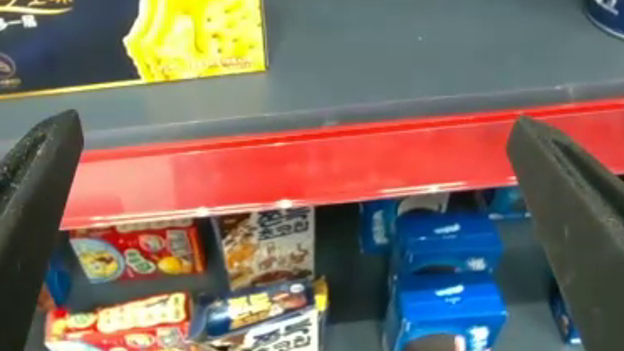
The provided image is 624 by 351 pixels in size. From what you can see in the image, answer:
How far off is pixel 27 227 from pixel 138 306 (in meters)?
0.50

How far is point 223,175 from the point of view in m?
0.28

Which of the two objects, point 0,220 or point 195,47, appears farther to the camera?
point 195,47

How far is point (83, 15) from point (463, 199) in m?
0.47

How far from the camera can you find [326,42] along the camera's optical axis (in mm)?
324

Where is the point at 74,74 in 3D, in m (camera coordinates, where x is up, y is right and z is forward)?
(0.055, -0.129, 0.289)

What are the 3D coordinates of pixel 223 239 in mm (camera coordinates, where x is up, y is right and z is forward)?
(-67, -94, 577)

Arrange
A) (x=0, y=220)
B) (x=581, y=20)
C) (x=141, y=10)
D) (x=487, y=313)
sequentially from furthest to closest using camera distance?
1. (x=487, y=313)
2. (x=581, y=20)
3. (x=141, y=10)
4. (x=0, y=220)

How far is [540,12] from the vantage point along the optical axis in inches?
13.46

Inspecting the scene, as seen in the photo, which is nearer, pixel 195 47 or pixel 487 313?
pixel 195 47

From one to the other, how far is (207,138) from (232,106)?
0.02 meters

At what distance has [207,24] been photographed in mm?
276

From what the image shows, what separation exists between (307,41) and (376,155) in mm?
85

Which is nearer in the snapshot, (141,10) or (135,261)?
(141,10)

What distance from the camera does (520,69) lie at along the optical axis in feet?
1.00

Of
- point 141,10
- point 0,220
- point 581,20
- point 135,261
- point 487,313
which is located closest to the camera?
point 0,220

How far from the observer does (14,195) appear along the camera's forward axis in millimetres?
90

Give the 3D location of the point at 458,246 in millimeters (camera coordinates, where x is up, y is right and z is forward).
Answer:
(-69, 141, 564)

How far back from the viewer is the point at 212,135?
0.28 meters

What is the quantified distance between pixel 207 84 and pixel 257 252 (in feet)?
1.10

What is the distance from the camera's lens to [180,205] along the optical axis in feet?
0.94

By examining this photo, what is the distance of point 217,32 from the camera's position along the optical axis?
11.04 inches

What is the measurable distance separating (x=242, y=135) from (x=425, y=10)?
0.483 ft
